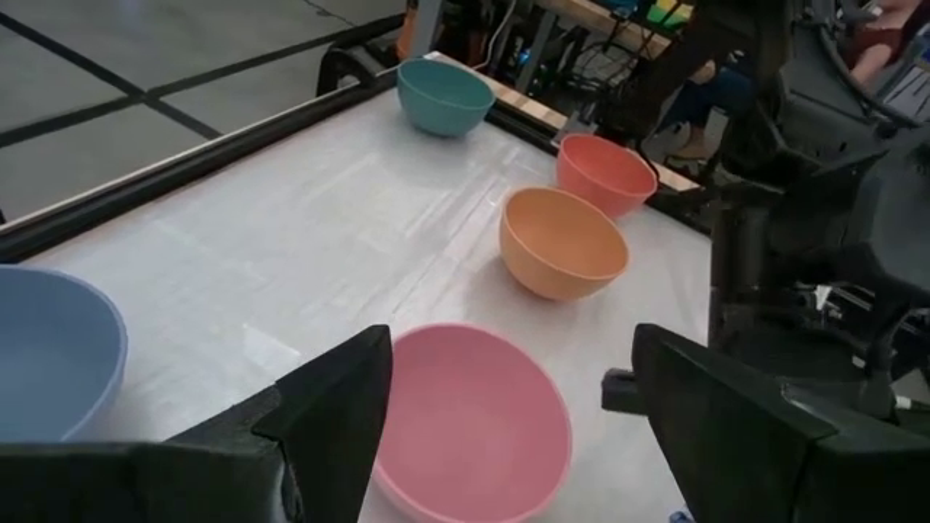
Projected onto the approach axis, the distance from the fingertips to the plain blue bowl at [63, 329] comes to 0.176 metres.
Expressed in the hand's own frame, the displacement to the pink bowl at [472, 459] is 0.008 metres to the left, 0.197 metres down and 0.180 metres forward.
To be in line with the plain blue bowl at [63, 329], the fingertips should slide 0.279 metres to the left.
